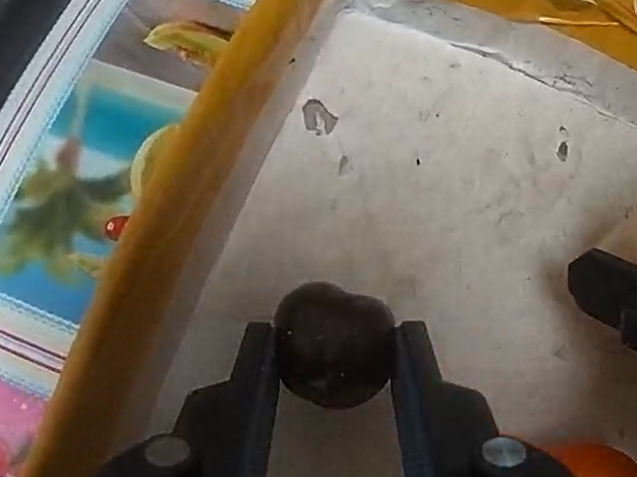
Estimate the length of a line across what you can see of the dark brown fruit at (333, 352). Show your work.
Real size: about 2.6 cm
Endpoints: (333, 284), (333, 408)
Size in pixels = 408 - 284 = 124 px
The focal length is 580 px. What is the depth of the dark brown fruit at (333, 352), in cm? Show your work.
Depth = focal length * real size / size in pixels = 580 * 2.6 / 124 = 12.2 cm
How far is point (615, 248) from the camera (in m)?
0.141
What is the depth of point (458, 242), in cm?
16.6
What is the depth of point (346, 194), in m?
0.166
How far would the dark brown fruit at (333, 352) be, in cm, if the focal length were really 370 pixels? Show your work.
Depth = focal length * real size / size in pixels = 370 * 2.6 / 124 = 7.8 cm
